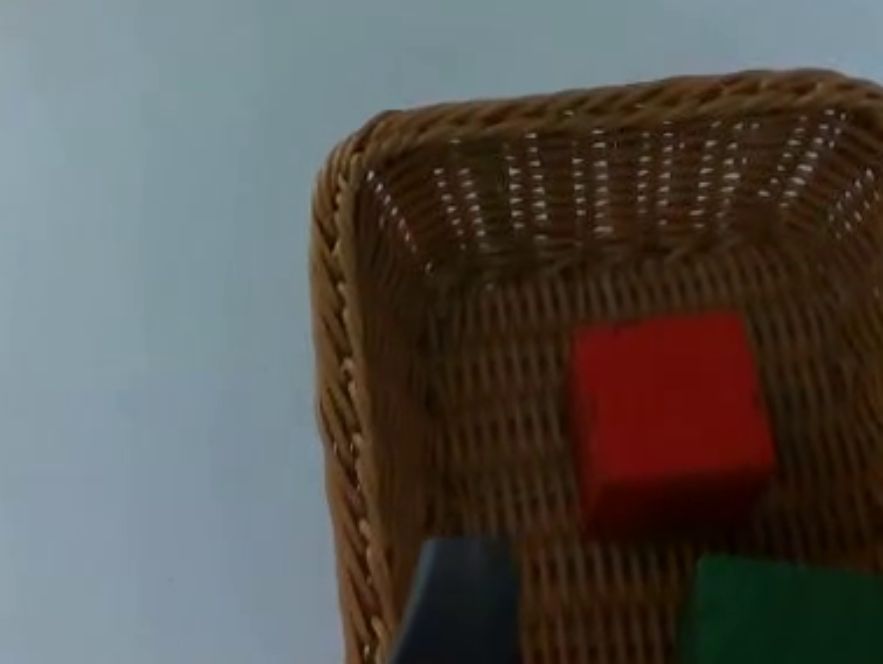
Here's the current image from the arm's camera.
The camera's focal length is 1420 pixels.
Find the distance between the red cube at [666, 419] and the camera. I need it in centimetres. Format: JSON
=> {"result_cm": 40}
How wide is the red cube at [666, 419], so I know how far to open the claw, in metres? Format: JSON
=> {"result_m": 0.05}
